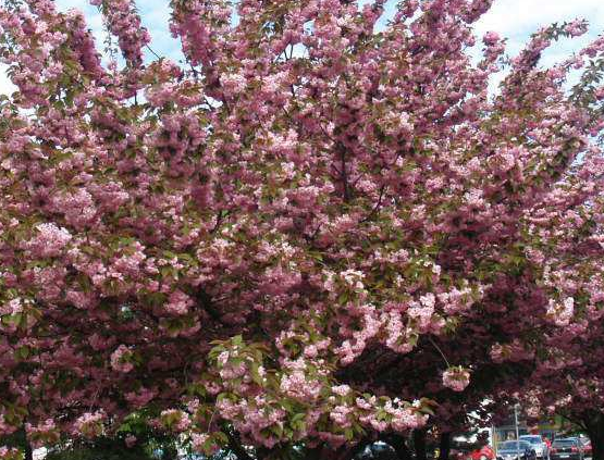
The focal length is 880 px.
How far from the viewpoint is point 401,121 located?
275 inches

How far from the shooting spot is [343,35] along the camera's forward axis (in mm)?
8254

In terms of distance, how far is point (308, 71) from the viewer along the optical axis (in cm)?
844

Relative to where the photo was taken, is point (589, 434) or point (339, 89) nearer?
point (339, 89)

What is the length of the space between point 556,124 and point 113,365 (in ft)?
13.9

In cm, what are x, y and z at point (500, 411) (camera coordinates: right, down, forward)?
(285, 261, 1270)

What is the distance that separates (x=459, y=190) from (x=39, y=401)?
3679 mm

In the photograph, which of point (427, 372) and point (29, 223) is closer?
point (29, 223)

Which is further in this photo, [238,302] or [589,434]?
[589,434]

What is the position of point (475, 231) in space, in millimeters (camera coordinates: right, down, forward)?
(1418, 8, 7209)

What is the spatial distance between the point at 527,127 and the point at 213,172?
2.95 meters

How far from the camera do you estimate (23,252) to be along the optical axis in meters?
6.04

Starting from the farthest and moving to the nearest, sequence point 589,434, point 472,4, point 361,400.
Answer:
1. point 589,434
2. point 472,4
3. point 361,400

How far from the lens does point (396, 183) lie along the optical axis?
7.35m

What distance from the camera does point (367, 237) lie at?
22.6 feet

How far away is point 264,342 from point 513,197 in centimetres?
230

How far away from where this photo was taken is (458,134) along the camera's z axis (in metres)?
8.71

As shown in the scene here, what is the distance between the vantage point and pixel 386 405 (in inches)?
226

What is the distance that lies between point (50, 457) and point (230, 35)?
9.11 metres

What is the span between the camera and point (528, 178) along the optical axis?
6.92 meters

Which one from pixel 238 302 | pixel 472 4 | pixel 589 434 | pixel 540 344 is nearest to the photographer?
pixel 238 302

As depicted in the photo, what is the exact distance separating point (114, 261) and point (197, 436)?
1.23 meters

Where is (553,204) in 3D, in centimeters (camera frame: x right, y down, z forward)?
(226, -23, 792)
